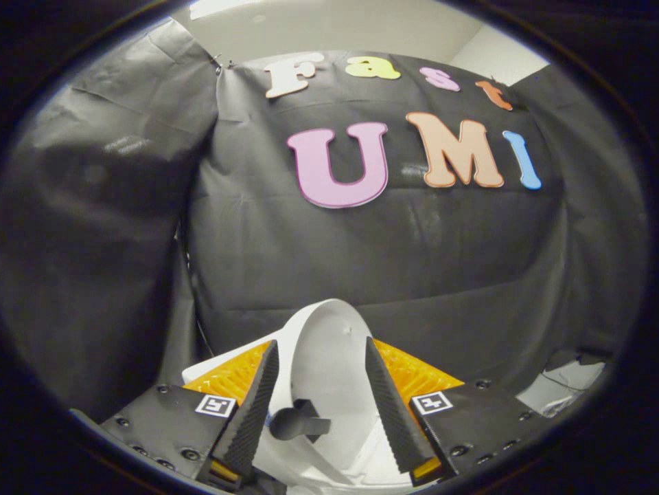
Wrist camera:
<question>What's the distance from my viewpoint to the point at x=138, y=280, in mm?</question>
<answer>326 millimetres</answer>
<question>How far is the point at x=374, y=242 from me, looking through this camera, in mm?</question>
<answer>609 millimetres</answer>
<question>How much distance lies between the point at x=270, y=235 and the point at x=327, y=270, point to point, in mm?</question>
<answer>192 millimetres</answer>
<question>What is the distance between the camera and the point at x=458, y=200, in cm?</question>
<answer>59.2 centimetres</answer>
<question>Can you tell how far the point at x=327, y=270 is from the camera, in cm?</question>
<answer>61.0 centimetres</answer>
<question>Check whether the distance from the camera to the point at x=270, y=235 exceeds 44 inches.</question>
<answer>no</answer>
